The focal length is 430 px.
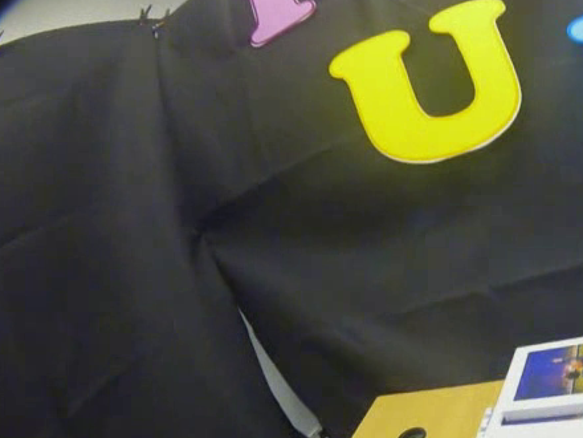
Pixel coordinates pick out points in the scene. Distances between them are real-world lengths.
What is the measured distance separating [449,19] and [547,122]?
29.4 centimetres

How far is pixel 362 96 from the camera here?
811mm

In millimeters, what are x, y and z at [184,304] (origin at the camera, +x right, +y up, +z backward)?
(-265, -205, -1016)

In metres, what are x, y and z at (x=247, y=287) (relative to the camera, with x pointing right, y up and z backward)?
(-0.111, -0.179, -1.059)

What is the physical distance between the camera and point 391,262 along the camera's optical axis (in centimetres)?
81.9

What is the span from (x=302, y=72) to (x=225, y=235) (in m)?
0.461

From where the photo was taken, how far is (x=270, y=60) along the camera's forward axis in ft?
3.093

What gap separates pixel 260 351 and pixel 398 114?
736 mm

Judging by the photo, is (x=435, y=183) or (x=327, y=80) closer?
(x=435, y=183)

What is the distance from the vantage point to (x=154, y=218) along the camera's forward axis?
1.052 m

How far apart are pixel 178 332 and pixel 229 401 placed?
221 mm

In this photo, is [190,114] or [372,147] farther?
[190,114]

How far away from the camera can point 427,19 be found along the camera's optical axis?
0.718 metres

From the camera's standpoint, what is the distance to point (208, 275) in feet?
3.578

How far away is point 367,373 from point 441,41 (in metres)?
0.790

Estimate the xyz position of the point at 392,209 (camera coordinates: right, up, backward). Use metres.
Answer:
(0.186, 0.021, -0.801)

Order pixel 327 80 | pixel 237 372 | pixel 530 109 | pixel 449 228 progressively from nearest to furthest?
pixel 530 109
pixel 449 228
pixel 327 80
pixel 237 372

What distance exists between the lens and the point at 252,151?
99.1 centimetres

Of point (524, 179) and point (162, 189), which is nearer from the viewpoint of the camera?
point (524, 179)

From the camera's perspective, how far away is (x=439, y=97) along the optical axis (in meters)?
0.720

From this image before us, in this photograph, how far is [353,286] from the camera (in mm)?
880

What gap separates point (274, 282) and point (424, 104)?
1.772ft

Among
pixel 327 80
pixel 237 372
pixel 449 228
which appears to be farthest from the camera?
pixel 237 372
